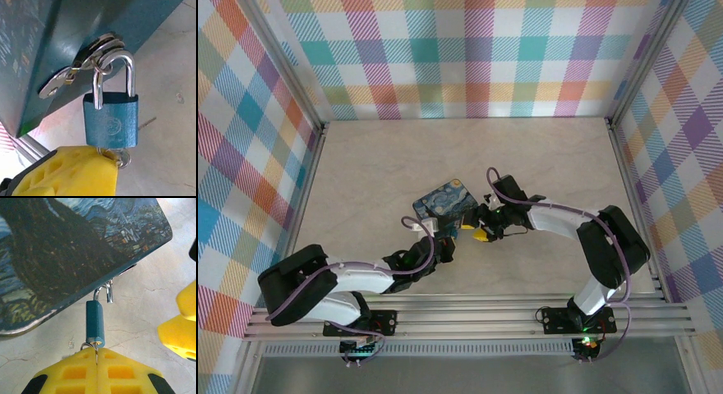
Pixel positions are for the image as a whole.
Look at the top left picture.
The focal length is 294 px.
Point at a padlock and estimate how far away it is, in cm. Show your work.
Location: (112, 122)
Opposite edges: (83, 99), (138, 99)
Span in the image = 138 - 83 = 55 px
True span ≈ 2.4 cm
Distance from the camera = focal length · true span / span in the image = 294 · 2.4 / 55 = 12.8 cm
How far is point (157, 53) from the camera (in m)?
0.155
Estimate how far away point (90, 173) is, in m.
0.139
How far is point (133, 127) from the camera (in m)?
0.133
